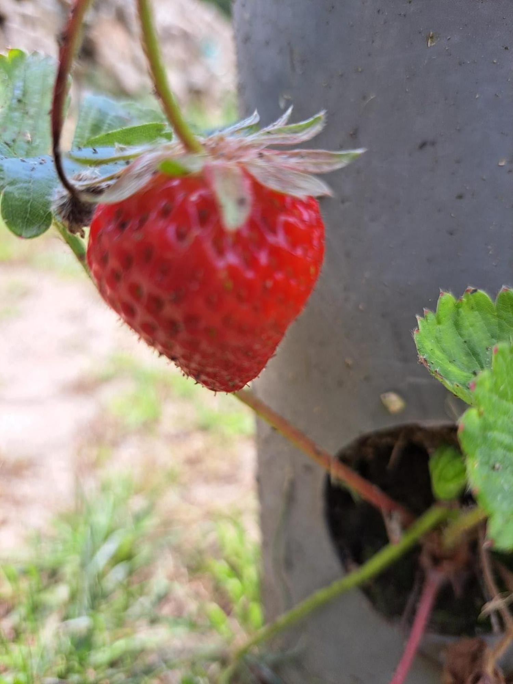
Input: How far into the scene is the strawberry stem at (326,459), counting from the camera?
Output: Close to 141 millimetres.
Input: Which one is more in the foreground, point (386,205) or the strawberry at (214,247)?
Output: Looks like the strawberry at (214,247).
Input: What's the front-to-back distance from the strawberry calyx at (232,164) to point (332,79), relative to the camera?
Output: About 25 millimetres.
Input: Using depth, how far is the strawberry calyx at (232,164) from the strawberry at (214,247)?
Output: Around 10 millimetres.
Input: Please report the distance between the lens and point (408,166).
Output: That's 126 millimetres.
